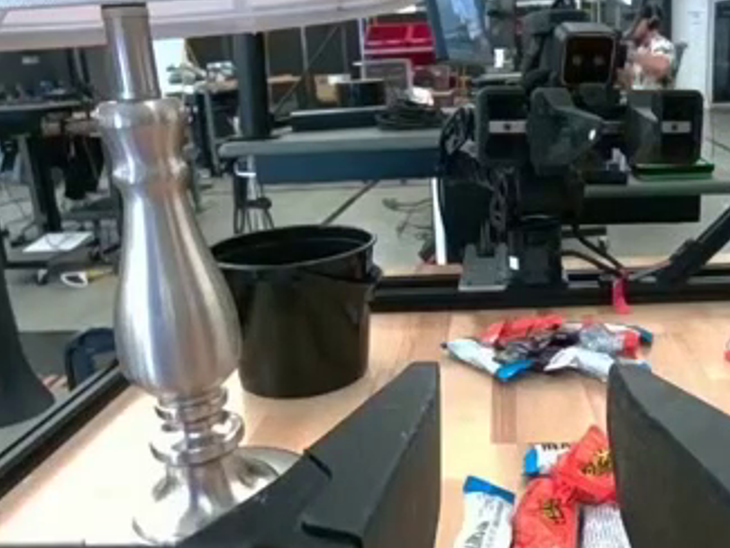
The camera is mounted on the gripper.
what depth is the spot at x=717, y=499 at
6.6 cm or so.
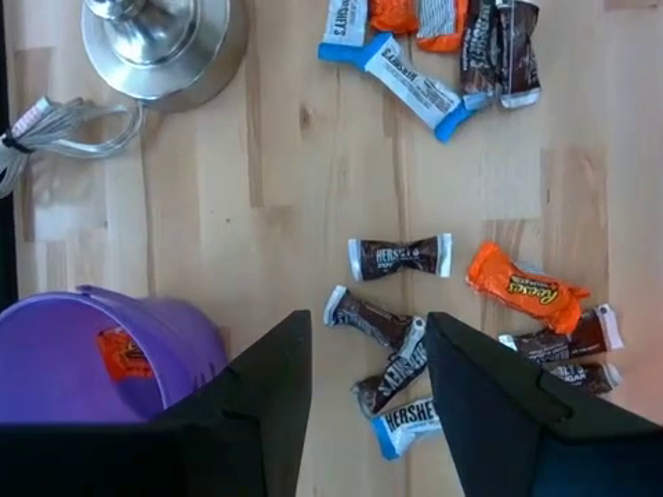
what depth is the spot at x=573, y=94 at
31.4 cm or so.
